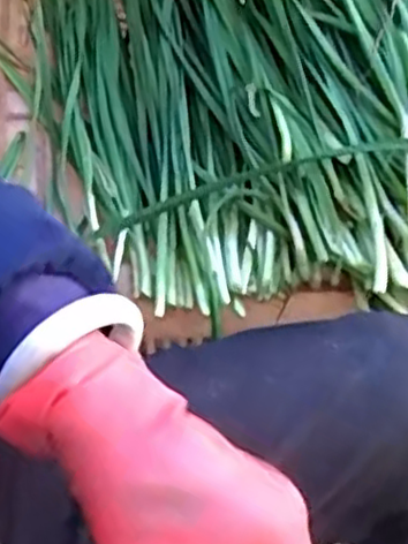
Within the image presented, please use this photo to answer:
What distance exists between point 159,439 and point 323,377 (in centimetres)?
16.5

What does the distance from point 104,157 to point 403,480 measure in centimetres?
27.6

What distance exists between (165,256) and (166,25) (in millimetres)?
159

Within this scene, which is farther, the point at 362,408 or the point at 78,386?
the point at 362,408

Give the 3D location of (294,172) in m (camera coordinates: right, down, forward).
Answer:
(0.054, -0.059, 0.499)

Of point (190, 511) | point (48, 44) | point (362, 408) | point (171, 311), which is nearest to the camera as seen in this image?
point (190, 511)

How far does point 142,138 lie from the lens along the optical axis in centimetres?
54.9

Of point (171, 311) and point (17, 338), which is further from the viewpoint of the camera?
point (171, 311)

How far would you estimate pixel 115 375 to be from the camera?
314 mm

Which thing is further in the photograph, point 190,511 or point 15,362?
point 15,362

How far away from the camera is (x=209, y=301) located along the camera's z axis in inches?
19.89

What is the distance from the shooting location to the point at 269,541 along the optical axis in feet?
0.926

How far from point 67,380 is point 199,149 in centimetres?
25.7

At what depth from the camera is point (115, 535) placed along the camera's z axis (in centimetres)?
28.6

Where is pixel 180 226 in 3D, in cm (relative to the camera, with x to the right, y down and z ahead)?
(-1.4, -2.8, 51.6)

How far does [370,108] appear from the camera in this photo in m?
0.496

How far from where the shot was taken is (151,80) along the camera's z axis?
1.829ft

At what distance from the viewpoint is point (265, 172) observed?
508 millimetres

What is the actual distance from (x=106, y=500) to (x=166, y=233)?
0.252 meters

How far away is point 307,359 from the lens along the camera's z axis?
45.0 centimetres

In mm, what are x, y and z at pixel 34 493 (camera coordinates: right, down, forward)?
(-91, 118, 440)

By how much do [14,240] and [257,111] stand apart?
0.234 meters

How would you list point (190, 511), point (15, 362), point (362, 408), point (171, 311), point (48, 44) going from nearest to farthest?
point (190, 511)
point (15, 362)
point (362, 408)
point (171, 311)
point (48, 44)
